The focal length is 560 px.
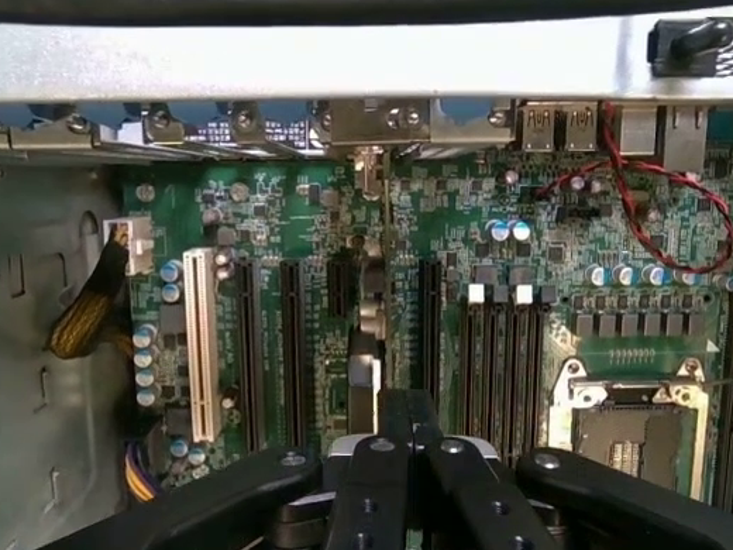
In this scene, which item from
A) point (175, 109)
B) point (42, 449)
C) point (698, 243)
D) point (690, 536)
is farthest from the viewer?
point (698, 243)

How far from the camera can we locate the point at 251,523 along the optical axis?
3.82 inches

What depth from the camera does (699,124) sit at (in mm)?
213

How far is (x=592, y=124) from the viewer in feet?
0.740

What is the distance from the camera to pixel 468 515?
86mm

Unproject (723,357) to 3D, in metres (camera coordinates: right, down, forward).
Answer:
(0.167, 0.039, 0.260)

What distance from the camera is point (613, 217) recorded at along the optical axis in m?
0.248

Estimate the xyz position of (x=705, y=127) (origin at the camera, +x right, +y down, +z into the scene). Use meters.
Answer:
(0.132, -0.057, 0.214)

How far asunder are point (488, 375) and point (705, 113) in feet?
0.456

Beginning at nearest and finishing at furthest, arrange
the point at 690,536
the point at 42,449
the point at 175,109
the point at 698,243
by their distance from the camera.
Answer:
the point at 690,536, the point at 175,109, the point at 42,449, the point at 698,243

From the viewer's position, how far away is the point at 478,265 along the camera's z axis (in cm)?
24.8

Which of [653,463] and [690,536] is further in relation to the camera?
[653,463]

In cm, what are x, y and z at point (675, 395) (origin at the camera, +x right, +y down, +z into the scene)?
(14.3, 5.6, 25.7)

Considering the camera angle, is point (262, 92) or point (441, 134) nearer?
point (262, 92)

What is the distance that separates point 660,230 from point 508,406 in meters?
0.105

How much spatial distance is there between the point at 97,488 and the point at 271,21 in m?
0.223

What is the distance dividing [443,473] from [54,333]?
0.145 m

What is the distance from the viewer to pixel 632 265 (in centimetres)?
25.0

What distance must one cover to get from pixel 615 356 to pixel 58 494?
0.240 meters

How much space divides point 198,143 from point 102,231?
0.377ft

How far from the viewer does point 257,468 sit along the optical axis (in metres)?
0.103

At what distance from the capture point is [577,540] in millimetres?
102
